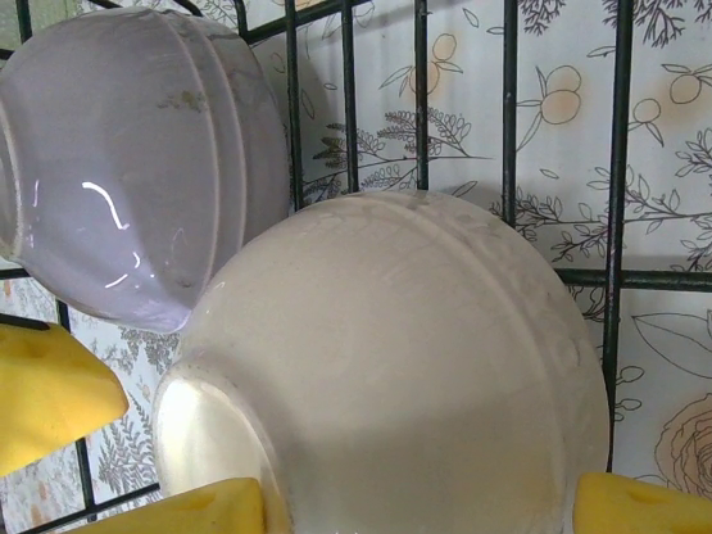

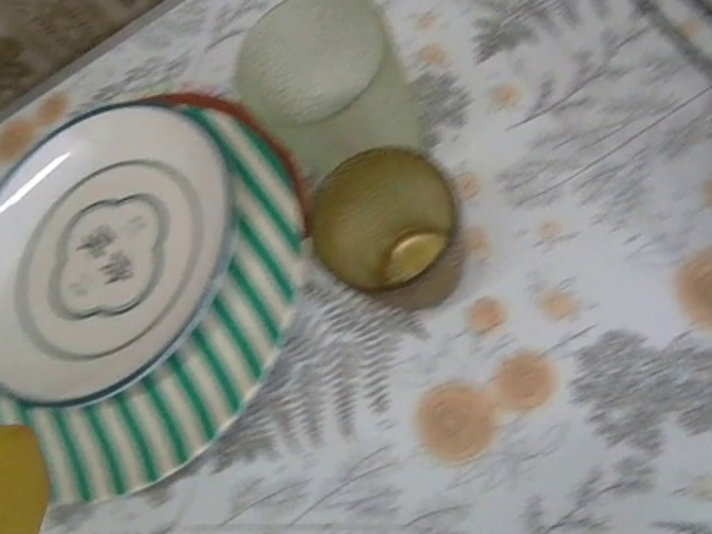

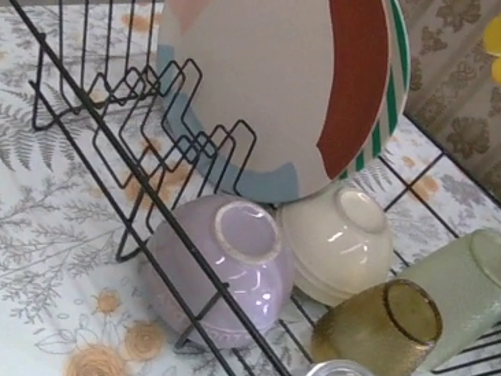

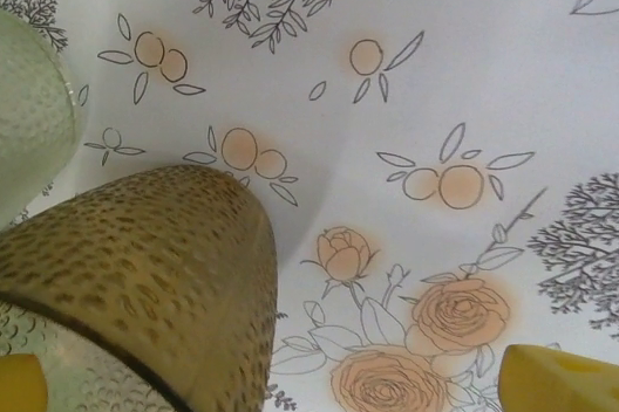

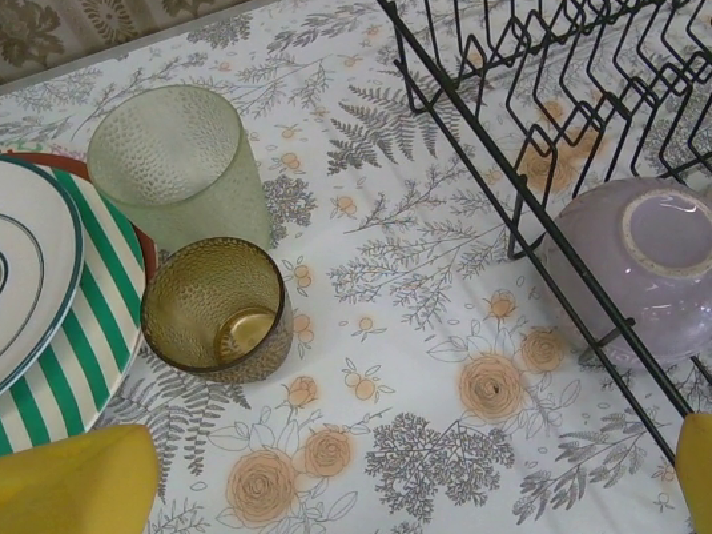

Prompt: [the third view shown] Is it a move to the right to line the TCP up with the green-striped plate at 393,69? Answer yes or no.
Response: yes

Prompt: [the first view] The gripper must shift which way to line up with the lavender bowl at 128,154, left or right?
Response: left

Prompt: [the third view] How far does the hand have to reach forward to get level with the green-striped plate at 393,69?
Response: Around 29.8 centimeters forward.

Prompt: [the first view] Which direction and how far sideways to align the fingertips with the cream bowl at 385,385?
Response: Roughly 0.6 centimeters to the left for the cream bowl at 385,385.

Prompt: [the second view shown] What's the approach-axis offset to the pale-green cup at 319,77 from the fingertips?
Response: Roughly 30.5 centimeters ahead of the tips.

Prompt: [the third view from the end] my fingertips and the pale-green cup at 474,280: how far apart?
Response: 34.6 centimeters from the fingertips.

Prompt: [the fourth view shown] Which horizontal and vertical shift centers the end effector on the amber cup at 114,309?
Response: Move the gripper 2.3 centimeters to the left and 3.0 centimeters up.

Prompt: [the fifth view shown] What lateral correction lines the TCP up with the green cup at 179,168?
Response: Close to 14.4 centimeters to the left.

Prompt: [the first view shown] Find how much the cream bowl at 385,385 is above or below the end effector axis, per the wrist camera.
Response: A correction of 2.2 centimeters up.

